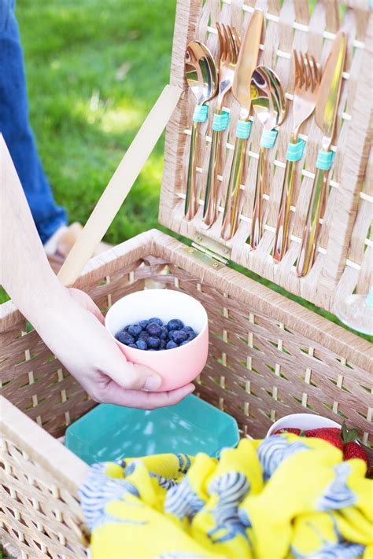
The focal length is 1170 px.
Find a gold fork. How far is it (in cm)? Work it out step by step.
Location: (300, 116)
Edge pixels: (276, 261), (308, 53)
Size in the image = √((308 - 276)² + (261 - 53)²) = 210 px
True size ≈ 19.4 cm
Distance = focal length · true size / size in the image = 1170 · 19.4 / 210 = 108.1 cm
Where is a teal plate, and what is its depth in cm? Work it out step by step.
Location: (152, 431)
Edge pixels: (67, 437), (237, 426)
Size in the image = √((237 - 67)² + (437 - 426)²) = 170 px
True size ≈ 18.3 cm
Distance = focal length · true size / size in the image = 1170 · 18.3 / 170 = 125.9 cm
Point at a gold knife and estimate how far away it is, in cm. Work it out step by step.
Location: (325, 152)
Edge pixels: (304, 274), (339, 31)
Size in the image = √((339 - 304)² + (274 - 31)²) = 246 px
True size ≈ 22.6 cm
Distance = focal length · true size / size in the image = 1170 · 22.6 / 246 = 107.5 cm
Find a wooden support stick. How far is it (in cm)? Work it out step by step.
Location: (120, 185)
Edge pixels: (63, 284), (175, 86)
Size in the image = √((175 - 63)² + (284 - 86)²) = 227 px
True size ≈ 23.0 cm
Distance = focal length · true size / size in the image = 1170 · 23.0 / 227 = 118.5 cm
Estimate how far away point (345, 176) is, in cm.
105.8
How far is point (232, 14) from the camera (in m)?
1.110
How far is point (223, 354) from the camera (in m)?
1.258
